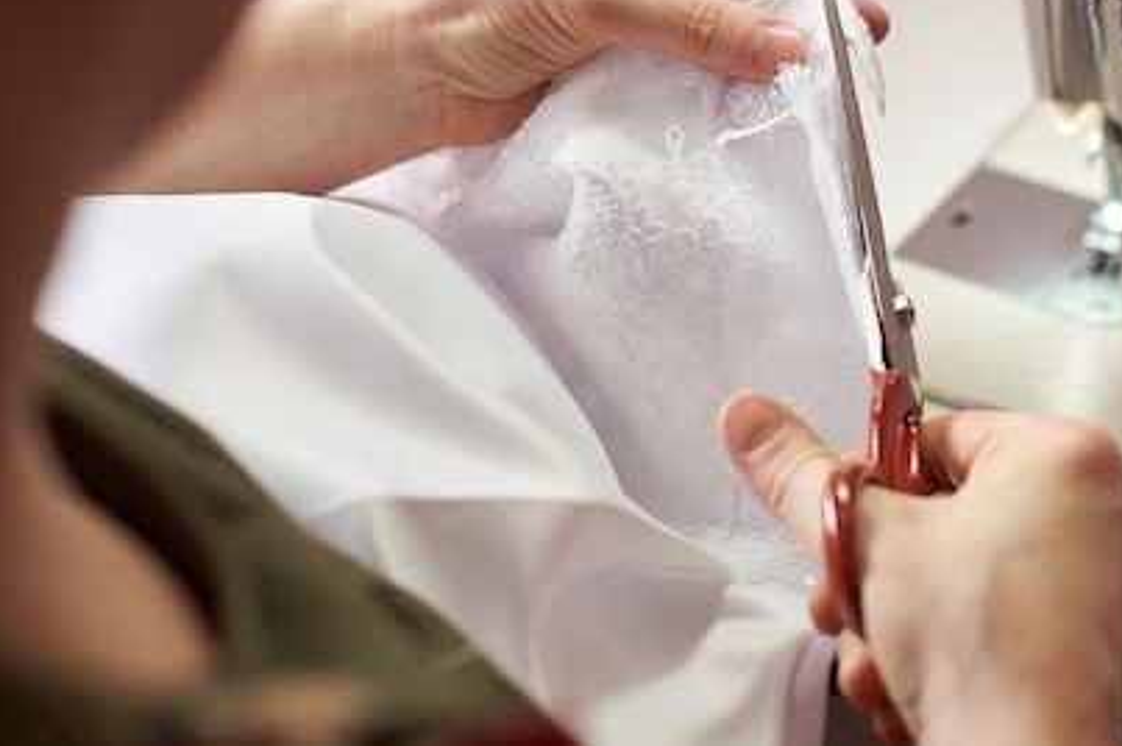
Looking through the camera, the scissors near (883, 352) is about 37.3 in away.
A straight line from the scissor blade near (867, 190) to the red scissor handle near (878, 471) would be 3.3 in long.
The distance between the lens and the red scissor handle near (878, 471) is 35.5 in.
